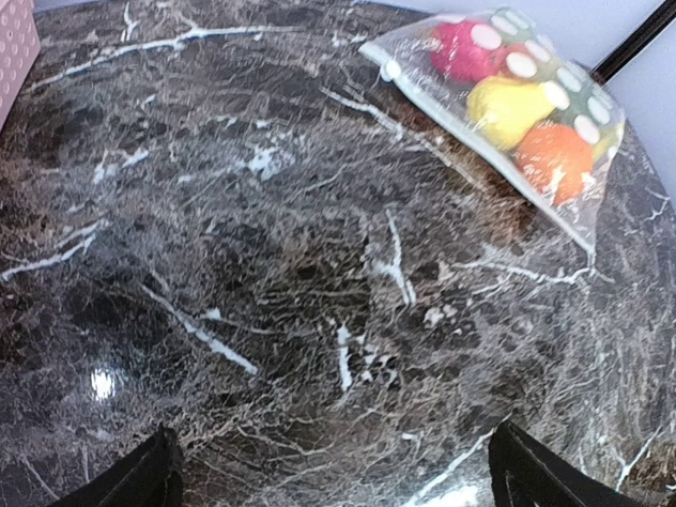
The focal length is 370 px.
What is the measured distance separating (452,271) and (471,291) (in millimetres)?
21

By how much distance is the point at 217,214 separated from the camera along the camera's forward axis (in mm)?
226

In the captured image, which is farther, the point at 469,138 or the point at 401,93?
the point at 401,93

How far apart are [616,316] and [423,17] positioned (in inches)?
16.66

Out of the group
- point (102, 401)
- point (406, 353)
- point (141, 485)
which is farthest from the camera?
point (406, 353)

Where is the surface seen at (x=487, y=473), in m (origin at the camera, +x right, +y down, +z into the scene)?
(0.107, 0.155, 0.213)

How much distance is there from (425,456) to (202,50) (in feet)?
1.181

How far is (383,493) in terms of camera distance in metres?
0.191

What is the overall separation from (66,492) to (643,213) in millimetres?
693

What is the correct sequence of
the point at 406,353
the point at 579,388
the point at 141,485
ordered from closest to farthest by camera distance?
the point at 141,485 < the point at 406,353 < the point at 579,388

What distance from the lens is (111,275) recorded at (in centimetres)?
19.2

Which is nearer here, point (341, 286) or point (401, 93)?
point (341, 286)

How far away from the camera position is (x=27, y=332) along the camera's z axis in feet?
0.531

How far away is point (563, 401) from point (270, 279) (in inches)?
10.16

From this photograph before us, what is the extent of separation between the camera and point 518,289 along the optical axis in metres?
0.277

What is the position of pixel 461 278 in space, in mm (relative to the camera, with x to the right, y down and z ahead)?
(92, 19, 262)

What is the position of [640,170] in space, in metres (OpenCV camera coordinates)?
(0.508, -0.139, 0.460)

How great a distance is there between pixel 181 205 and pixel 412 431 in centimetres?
20.6

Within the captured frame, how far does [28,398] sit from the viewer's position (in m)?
0.149

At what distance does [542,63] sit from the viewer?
27.8cm

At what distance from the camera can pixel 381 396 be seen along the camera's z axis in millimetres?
214

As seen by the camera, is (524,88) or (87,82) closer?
(87,82)

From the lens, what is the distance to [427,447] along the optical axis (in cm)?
20.9
